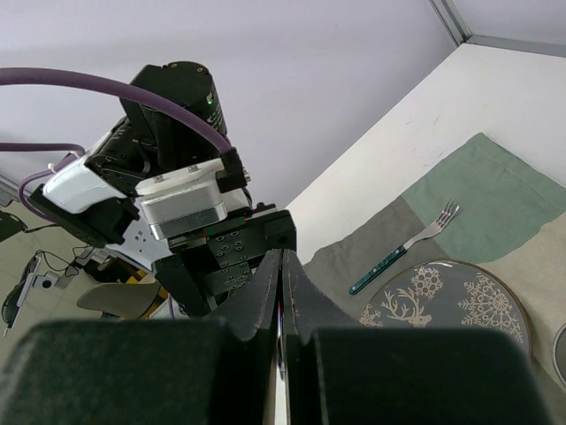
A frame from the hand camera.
- From the camera's point of view, is pixel x=141, y=142 or pixel x=407, y=174 farther away?
- pixel x=407, y=174
- How far is pixel x=110, y=123 located from pixel x=518, y=75?
- approx. 32.9 in
- Tell me the distance between the camera and pixel x=518, y=75.
- approx. 23.0 in
- From the camera, how far is pixel x=110, y=123?
- approx. 31.5 in
- quick q: pixel x=546, y=49 farther from cam than pixel x=381, y=293?
- yes
- Depth reading at pixel x=340, y=279?
- approx. 23.5 in
- how far between pixel x=141, y=142 and pixel x=407, y=174
- approx. 19.8 in
